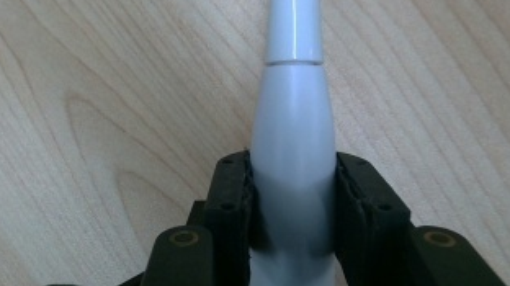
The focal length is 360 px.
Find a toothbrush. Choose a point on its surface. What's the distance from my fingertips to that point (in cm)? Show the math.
Where the fingertips would meet: at (289, 179), depth: about 11.2 cm
Toothbrush: at (293, 147), depth: about 8.2 cm
Ahead = object depth - fingertip depth = 8.2 - 11.2 = -3.0 cm
Right of the fingertips: about -0.1 cm
Down from the fingertips: about -0.9 cm
Straight-line distance = sqrt(ahead^2 + right^2 + down^2) = sqrt((-3.0)^2 + (-0.1)^2 + (-0.9)^2) = 3.1 cm
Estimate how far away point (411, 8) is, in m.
0.109
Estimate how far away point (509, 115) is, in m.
0.112
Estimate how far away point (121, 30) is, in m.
0.111
